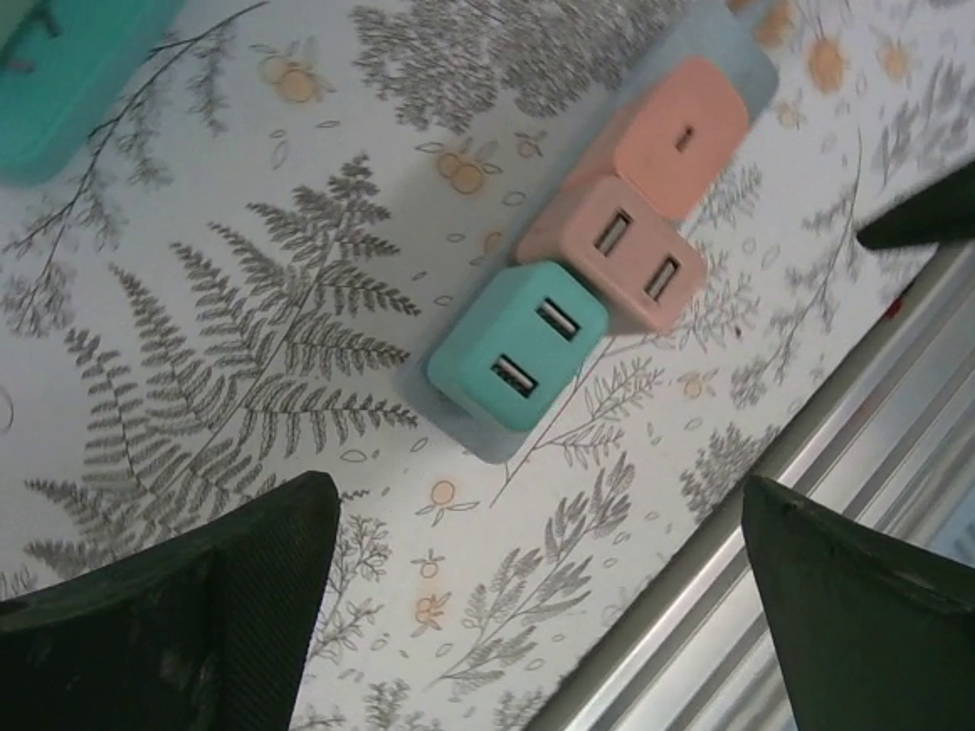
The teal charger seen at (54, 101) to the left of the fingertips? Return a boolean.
True
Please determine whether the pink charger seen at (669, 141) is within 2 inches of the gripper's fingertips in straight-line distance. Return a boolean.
False
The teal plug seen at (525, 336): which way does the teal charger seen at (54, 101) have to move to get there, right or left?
Right.
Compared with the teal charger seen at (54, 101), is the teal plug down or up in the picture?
Down.
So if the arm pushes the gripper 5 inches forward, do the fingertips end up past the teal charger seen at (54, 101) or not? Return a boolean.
True
